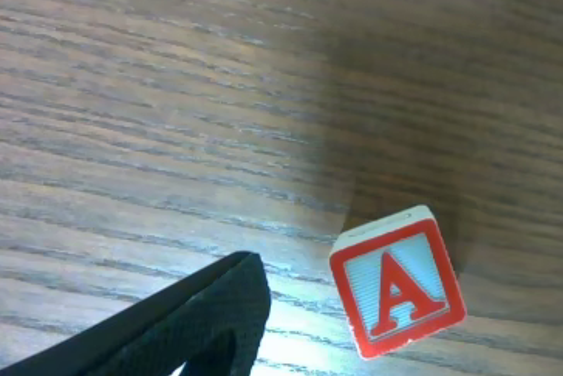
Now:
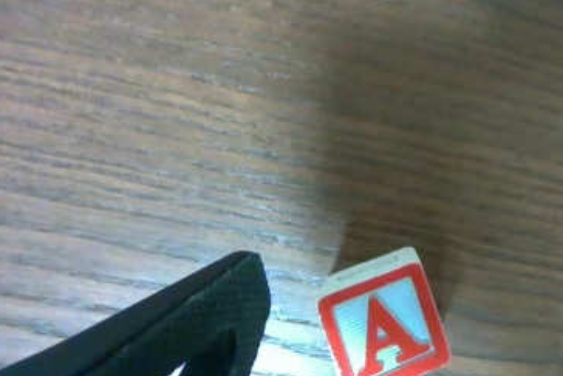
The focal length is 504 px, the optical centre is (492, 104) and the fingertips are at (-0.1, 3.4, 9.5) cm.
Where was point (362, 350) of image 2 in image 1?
[375, 307]
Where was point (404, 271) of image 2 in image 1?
[418, 227]
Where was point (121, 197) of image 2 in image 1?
[127, 151]
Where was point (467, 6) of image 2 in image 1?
out of view
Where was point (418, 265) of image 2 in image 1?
[432, 221]
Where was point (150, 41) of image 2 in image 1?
out of view
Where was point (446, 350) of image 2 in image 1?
[461, 308]
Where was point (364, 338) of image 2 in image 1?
[377, 295]
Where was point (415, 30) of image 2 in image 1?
out of view
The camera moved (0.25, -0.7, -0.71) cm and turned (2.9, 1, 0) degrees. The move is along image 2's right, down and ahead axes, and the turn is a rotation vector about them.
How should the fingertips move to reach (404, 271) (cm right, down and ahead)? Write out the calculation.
In image 1: (418, 227)
Lens distortion: small, but the shift is too small to rely on once the turn is undone
Depth by eye ≈ 14.1 cm
Right of the camera = (x - centre x) · depth / focal length = (404 - 492) · 14.1 / 504 = -2.5 cm
Down from the camera = (y - centre y) · depth / focal length = (271 - 104) · 14.1 / 504 = 4.7 cm
Offset = (right, down, depth) - fingertips = (-2.5, 4.7, 14.1) - (-0.1, 3.4, 9.5) = (-2.4, 1.3, 4.6) cm
Between the fingers? no
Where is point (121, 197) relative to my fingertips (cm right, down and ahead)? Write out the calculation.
In image 1: (127, 151)
Lens distortion: small
Corrected for the turn = (127, 151) rotated by (-2.9, -1, 0) degrees = (111, 178)
Shift in y = 178 - 197 = -19 px
Pixels from centre = 178 - 104 = 74 px
Depth = (focal length · move down - pixels from centre · move ahead) / shift = (504 · (-0.7) - 74 · (-0.71)) / (-19) = (-352.8 - (-52.54)) / (-19) = -300.26 / (-19) = 15.8 cm
Right of the camera ≈ -11.8 cm
Down from the camera ≈ 2.9 cm
Offset = (right, down, depth) - fingertips = (-11.8, 2.9, 15.8) - (-0.1, 3.4, 9.5) = (-11.7, -0.5, 6.3) cm
Between the fingers? no
